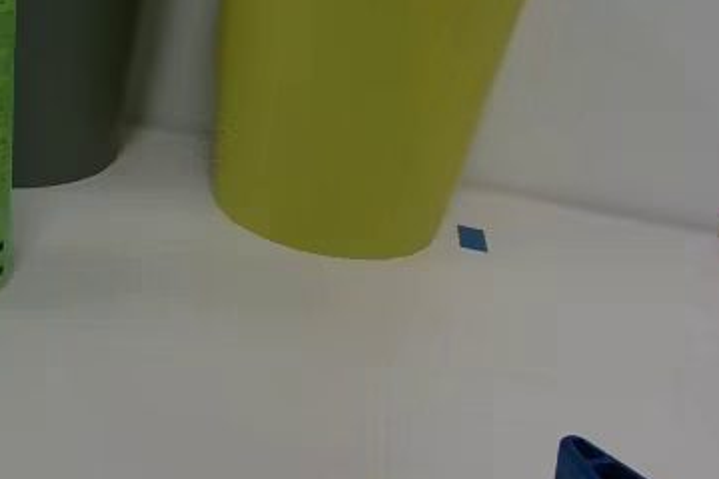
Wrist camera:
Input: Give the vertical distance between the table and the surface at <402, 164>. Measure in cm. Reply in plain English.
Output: Its height is 6.4 cm.
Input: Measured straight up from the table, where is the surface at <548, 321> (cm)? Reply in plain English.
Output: It's 0.0 cm up.
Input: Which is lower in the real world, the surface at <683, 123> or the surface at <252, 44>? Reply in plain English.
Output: The surface at <683, 123> is lower.
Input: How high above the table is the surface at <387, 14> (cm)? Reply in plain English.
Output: It's 14.8 cm up.
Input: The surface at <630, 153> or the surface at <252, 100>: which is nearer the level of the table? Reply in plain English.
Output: The surface at <630, 153> is lower.
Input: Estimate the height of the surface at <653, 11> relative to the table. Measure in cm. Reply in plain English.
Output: Its height is 15.9 cm.
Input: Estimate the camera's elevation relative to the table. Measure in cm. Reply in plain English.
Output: The camera is at 20.9 cm.
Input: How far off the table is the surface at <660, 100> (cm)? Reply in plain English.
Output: It's 9.6 cm up.
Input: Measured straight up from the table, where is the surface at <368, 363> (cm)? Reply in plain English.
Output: Its height is 0.0 cm.
